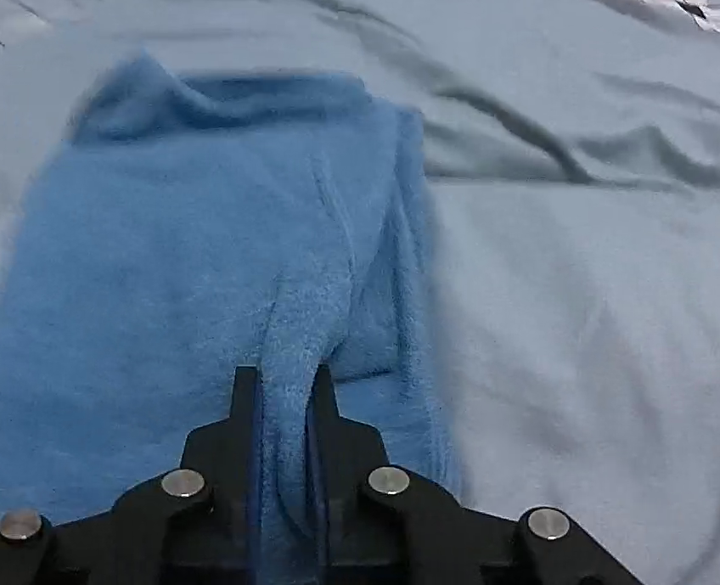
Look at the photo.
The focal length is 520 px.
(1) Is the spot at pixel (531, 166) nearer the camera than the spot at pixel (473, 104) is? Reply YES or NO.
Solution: YES
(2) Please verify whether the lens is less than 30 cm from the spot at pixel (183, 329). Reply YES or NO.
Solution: YES
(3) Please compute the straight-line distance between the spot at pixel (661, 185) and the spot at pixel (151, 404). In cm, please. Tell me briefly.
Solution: Estimated: 21.4 cm.
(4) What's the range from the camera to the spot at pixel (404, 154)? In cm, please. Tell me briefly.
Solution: Somewhere near 20.7 cm.
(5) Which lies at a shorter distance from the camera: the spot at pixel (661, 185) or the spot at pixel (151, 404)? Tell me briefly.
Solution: The spot at pixel (151, 404) is nearer.
